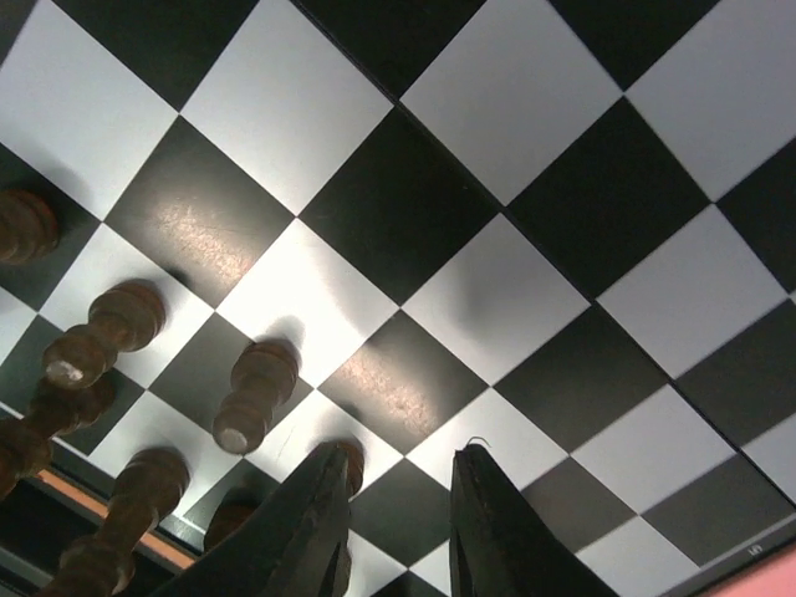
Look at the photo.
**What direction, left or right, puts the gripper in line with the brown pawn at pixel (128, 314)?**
left

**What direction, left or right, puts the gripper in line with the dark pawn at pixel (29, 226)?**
left

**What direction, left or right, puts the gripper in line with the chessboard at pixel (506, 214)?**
right

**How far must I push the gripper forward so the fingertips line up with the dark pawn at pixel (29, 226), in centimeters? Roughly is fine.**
3 cm

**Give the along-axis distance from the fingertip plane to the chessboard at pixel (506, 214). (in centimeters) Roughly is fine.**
3 cm

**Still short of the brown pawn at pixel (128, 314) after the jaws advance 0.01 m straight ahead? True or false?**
true

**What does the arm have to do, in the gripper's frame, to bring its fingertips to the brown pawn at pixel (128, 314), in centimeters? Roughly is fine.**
left 6 cm / up 2 cm / forward 2 cm

